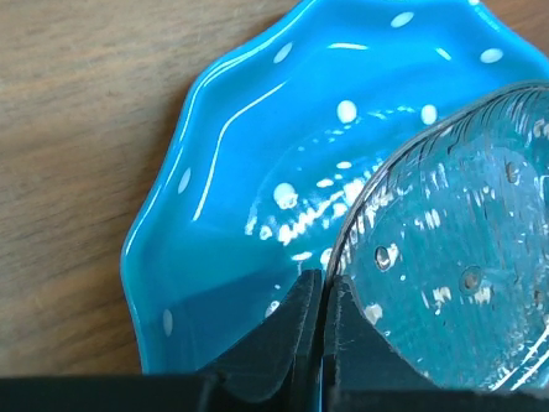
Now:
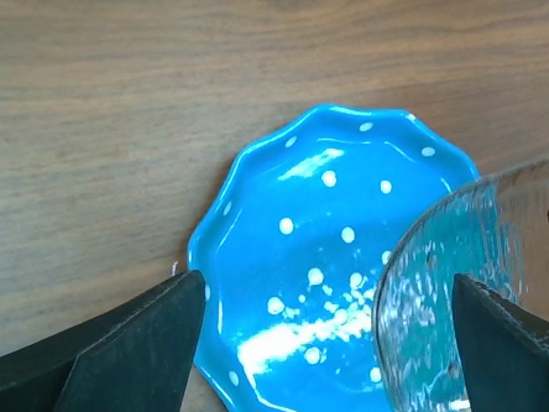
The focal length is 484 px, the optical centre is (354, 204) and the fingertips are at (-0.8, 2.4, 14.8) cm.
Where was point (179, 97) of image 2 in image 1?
out of view
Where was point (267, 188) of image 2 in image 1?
[250, 135]
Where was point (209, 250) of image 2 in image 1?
[163, 248]
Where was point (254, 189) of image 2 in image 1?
[227, 141]
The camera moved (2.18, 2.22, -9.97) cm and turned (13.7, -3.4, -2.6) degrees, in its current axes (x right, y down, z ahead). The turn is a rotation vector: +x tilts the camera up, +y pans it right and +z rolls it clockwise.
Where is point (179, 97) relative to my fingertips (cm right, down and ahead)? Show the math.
In image 1: out of view, so can't triangulate
Depth by eye ~ 24.7 cm
Right of the camera = (x - centre x) * depth / focal length = (179 - 354) * 24.7 / 484 = -8.9 cm
Down from the camera = (y - centre y) * depth / focal length = (97 - 204) * 24.7 / 484 = -5.5 cm
Offset = (right, down, depth) - fingertips = (-8.9, -5.5, 24.7) - (-0.8, 2.4, 14.8) = (-8.1, -7.9, 9.9) cm
Would closing now pinch that exact spot? no
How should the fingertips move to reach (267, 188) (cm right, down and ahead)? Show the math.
In image 1: (250, 135)
Lens distortion: small
With the camera's turn undone = (250, 135) rotated by (-13.7, 3.4, 2.6) degrees = (281, 248)
Disparity in y = 248 - 188 = 60 px
Pixels from centre = 248 - 204 = 44 px
Depth = (focal length * move down - pixels from centre * move ahead) / disparity = (484 * 2.22 - 44 * (-9.97)) / 60 = (1074.48 - (-438.68)) / 60 = 1513.16 / 60 = 25.2 cm
Right of the camera = (x - centre x) * depth / focal length = (267 - 354) * 25.2 / 484 = -4.5 cm
Down from the camera = (y - centre y) * depth / focal length = (188 - 204) * 25.2 / 484 = -0.8 cm
Offset = (right, down, depth) - fingertips = (-4.5, -0.8, 25.2) - (-0.8, 2.4, 14.8) = (-3.7, -3.2, 10.4) cm
Would closing now pinch that exact spot? no
